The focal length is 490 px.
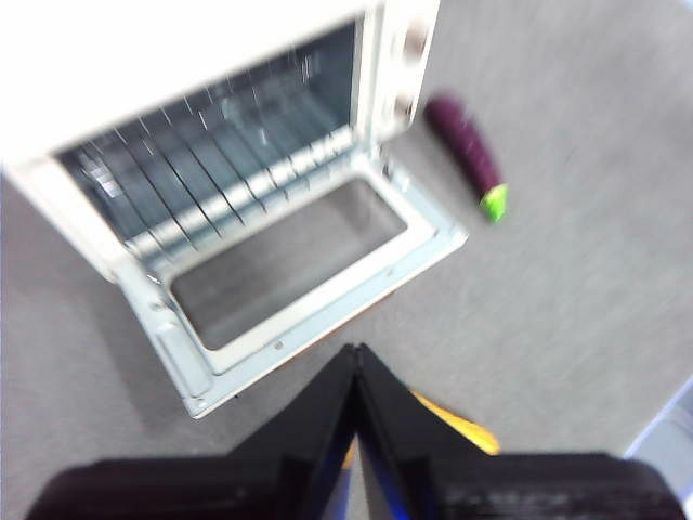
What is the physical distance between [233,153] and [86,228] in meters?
0.187

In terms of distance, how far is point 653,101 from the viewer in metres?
0.632

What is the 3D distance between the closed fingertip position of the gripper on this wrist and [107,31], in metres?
0.258

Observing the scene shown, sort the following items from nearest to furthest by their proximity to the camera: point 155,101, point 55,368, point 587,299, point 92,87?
point 92,87
point 155,101
point 55,368
point 587,299

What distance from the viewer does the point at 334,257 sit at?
1.677 feet

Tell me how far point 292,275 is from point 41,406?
0.249m

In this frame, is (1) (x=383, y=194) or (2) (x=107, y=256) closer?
(2) (x=107, y=256)

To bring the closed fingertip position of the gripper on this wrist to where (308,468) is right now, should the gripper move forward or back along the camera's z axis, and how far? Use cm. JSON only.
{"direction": "back", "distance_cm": 5.2}

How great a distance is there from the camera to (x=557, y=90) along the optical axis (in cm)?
63.3

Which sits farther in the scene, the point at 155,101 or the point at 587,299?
the point at 587,299

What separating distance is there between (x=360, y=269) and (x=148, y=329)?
0.624 ft

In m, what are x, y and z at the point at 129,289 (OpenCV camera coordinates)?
(-0.202, 0.026, 0.442)

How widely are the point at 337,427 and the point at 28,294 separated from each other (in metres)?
0.497

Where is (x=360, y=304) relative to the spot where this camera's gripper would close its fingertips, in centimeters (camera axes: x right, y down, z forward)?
(0.4, 0.9, 31.0)

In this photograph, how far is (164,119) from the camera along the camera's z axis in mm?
526

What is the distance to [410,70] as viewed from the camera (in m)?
0.470

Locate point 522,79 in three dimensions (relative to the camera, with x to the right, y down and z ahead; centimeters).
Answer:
(21.7, -23.5, 64.0)

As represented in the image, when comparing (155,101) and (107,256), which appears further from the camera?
(107,256)

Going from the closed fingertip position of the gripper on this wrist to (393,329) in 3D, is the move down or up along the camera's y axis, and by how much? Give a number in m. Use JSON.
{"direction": "down", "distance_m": 0.038}

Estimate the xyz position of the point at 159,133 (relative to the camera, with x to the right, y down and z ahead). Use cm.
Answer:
(-20.6, -13.5, 52.3)

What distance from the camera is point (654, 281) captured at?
20.32 inches

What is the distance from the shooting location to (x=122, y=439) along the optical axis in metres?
0.424

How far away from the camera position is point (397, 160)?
569mm

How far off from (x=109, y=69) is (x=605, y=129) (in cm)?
55.3

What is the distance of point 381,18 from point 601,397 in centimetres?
38.7

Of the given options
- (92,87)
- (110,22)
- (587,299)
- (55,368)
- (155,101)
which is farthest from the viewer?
(587,299)

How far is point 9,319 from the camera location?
0.466m
